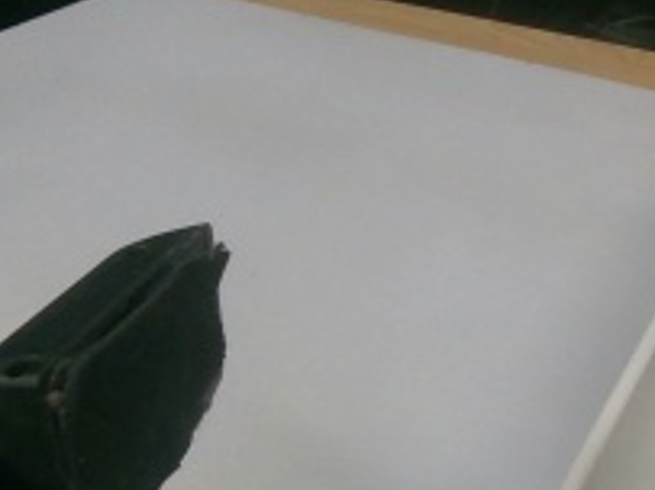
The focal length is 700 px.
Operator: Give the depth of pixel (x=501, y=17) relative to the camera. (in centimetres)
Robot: 154.5 centimeters
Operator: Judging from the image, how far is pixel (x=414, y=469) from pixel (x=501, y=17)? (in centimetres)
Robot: 149.5 centimeters
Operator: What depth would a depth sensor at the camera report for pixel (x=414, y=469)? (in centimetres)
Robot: 22.3 centimeters
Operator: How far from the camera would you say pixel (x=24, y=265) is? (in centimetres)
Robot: 34.0 centimeters
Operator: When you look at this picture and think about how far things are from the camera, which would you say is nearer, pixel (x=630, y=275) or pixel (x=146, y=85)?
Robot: pixel (x=630, y=275)
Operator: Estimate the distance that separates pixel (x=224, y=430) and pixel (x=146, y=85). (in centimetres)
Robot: 29.8 centimeters
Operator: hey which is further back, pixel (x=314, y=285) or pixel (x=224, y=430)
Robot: pixel (x=314, y=285)
